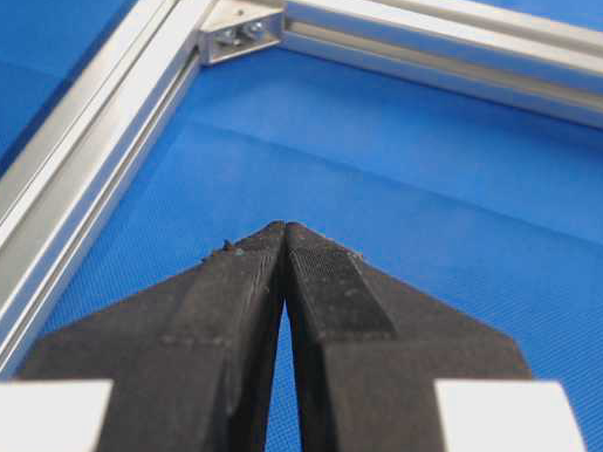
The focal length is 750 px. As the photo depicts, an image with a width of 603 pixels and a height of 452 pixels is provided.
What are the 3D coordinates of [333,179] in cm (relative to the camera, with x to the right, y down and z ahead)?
(1.3, -1.8, 29.8)

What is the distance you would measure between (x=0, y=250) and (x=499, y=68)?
21.8cm

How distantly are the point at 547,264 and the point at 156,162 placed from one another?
0.510 feet

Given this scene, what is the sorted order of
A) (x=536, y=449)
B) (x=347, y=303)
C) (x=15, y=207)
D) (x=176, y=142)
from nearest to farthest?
(x=536, y=449)
(x=347, y=303)
(x=15, y=207)
(x=176, y=142)

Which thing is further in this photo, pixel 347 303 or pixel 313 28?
pixel 313 28

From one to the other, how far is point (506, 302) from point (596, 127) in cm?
10.8

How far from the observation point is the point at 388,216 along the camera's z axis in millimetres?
289

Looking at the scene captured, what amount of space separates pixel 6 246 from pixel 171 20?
0.128 meters

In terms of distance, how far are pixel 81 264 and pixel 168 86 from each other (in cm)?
8.8

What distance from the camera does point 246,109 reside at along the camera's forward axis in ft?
1.048

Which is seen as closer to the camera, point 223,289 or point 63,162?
point 223,289

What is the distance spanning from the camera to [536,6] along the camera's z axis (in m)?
0.386

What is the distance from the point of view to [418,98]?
0.333 m

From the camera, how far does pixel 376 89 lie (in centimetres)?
33.4

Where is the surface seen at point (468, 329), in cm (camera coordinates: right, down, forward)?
(1.8, 1.1, 8.3)

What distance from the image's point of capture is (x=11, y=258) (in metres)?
0.238

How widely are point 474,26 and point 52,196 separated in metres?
0.195

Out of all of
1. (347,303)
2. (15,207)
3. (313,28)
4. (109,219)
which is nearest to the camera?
(347,303)

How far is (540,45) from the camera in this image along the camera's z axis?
31.9 centimetres

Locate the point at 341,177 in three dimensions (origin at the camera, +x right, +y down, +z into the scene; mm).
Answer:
(16, -19, 300)

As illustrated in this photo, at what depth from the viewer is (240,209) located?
0.284 metres

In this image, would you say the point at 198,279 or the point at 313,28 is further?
the point at 313,28

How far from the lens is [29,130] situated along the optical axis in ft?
0.988
